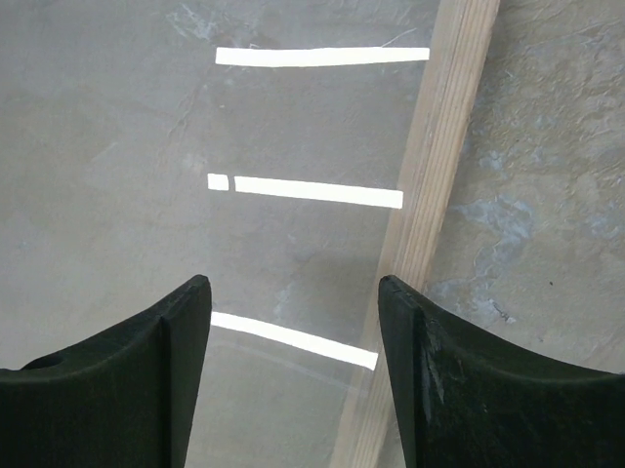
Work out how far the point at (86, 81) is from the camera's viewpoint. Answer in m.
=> 0.206 meters
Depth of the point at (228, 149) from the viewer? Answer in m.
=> 0.196 meters
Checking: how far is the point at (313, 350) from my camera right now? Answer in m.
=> 0.200 meters
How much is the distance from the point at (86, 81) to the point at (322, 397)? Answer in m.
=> 0.193 meters
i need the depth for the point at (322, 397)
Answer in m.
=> 0.202 meters
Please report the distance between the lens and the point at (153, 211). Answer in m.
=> 0.208 meters
